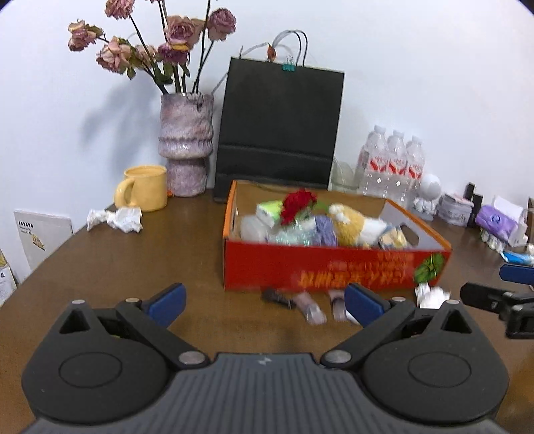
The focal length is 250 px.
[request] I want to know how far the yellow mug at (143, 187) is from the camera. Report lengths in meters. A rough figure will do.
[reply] Around 0.45 meters
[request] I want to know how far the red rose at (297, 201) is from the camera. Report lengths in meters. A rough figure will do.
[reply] Around 0.32 meters
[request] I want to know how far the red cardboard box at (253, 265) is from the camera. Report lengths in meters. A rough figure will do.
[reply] Around 0.28 meters
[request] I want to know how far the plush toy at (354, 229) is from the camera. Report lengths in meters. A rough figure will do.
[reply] Around 0.40 meters
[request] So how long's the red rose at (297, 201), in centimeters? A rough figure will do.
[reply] Around 5 centimeters
